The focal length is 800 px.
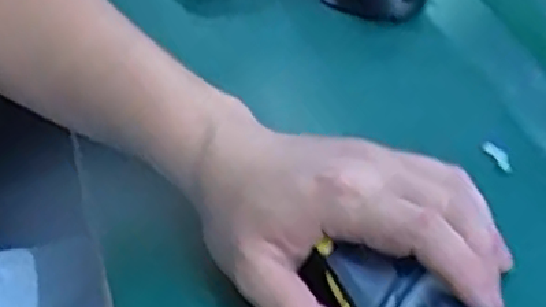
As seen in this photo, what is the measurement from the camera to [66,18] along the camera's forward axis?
1.438 ft

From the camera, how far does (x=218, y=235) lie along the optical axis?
38.1cm

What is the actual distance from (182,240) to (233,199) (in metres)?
0.037

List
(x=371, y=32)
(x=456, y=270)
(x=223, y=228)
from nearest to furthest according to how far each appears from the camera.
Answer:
1. (x=456, y=270)
2. (x=223, y=228)
3. (x=371, y=32)

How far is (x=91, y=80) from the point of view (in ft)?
1.425

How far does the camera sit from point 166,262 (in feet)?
1.281

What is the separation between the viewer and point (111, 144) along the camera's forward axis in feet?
1.411

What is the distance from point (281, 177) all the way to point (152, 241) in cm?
7.9

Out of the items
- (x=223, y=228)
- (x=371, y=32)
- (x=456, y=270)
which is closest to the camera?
(x=456, y=270)

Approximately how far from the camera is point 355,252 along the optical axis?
35.4 cm

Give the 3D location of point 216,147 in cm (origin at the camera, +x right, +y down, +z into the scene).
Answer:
(-2.8, -0.3, 39.8)

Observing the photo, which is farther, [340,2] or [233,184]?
[340,2]

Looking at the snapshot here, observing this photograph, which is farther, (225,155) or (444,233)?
(225,155)

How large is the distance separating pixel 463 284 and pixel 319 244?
0.069m

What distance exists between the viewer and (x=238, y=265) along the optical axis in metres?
0.367

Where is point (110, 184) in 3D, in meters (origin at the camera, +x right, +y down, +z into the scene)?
(-0.086, 0.016, 0.424)

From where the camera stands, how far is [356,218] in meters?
0.343

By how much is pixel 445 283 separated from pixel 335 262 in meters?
0.049

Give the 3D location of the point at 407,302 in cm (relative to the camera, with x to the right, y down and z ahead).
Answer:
(5.6, 6.2, 33.3)

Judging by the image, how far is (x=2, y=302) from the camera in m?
0.491

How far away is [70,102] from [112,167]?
0.148ft

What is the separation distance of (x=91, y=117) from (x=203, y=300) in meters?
0.125

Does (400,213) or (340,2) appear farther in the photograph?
(340,2)
